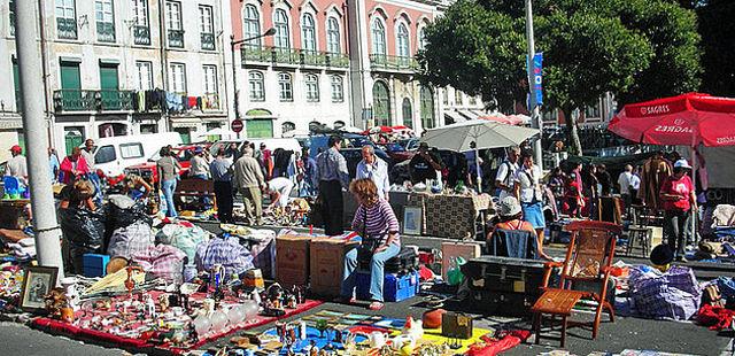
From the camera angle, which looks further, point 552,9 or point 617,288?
point 552,9

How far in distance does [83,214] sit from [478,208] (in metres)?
6.72

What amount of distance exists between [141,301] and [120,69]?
27.6 metres

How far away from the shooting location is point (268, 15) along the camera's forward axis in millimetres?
42562

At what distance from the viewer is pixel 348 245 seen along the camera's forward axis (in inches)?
388

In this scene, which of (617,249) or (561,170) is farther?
(561,170)

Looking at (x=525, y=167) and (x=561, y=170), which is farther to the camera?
(x=561, y=170)

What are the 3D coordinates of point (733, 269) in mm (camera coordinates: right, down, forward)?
(5192, 1296, 10852)

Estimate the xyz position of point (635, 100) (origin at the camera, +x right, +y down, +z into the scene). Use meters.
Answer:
(11.19, -3.23, 31.89)

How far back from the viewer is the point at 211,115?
39.1m

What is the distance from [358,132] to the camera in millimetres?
38406

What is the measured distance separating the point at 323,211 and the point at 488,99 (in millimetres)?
21159

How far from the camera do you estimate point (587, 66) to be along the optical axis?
28.6 metres

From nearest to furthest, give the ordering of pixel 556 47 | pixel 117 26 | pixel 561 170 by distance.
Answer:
pixel 561 170 → pixel 556 47 → pixel 117 26

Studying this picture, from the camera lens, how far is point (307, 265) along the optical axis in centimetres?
1036

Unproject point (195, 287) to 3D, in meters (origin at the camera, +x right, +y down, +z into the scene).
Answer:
(-2.34, 1.50, 10.43)

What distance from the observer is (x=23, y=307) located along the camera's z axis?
32.2ft

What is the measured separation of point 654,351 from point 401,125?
43.0 meters

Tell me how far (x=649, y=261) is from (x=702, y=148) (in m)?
6.80

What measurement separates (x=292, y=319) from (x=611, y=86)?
2271 cm

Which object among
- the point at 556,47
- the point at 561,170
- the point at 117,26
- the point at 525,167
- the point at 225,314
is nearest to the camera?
the point at 225,314

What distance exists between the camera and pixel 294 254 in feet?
34.1

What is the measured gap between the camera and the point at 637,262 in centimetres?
1152
